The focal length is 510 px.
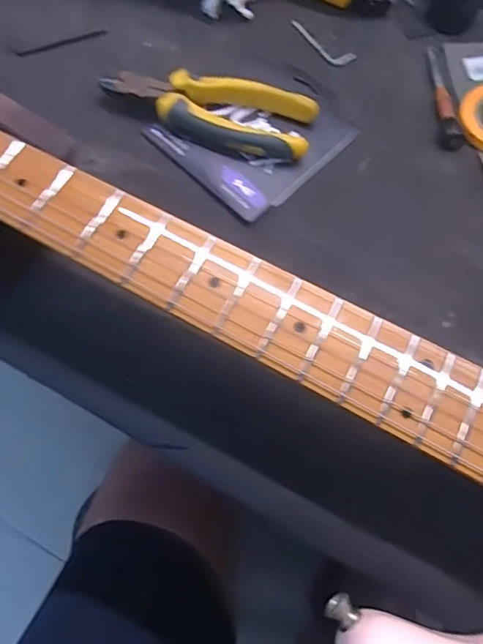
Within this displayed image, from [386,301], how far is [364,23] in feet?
0.798

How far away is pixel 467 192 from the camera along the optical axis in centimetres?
36.2

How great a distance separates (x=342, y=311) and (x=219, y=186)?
14.3 cm

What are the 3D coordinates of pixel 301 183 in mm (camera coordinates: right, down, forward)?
(42, -97, 359)

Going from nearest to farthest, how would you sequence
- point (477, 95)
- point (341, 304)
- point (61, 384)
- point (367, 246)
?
point (341, 304) < point (61, 384) < point (367, 246) < point (477, 95)

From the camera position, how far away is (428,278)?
34.1 cm

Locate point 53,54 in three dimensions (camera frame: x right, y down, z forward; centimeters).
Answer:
(-14.4, -20.4, 39.1)

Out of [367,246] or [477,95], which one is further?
[477,95]

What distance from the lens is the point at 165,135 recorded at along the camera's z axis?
367 mm

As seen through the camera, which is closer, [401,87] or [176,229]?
[176,229]

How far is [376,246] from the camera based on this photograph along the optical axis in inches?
13.72

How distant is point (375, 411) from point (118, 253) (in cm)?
14.8

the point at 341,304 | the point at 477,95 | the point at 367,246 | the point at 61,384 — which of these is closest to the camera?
the point at 341,304

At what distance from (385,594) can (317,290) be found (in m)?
0.176

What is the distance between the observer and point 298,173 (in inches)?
14.22

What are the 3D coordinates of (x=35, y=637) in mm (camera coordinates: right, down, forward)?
(-190, 291, 474)

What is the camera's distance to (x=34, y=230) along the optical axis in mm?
261

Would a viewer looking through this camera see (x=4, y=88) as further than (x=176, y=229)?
Yes

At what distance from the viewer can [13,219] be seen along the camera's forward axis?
0.264 meters

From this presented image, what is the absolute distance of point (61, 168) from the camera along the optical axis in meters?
0.277

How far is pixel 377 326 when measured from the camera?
0.256 meters

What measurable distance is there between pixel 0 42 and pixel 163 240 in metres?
0.252
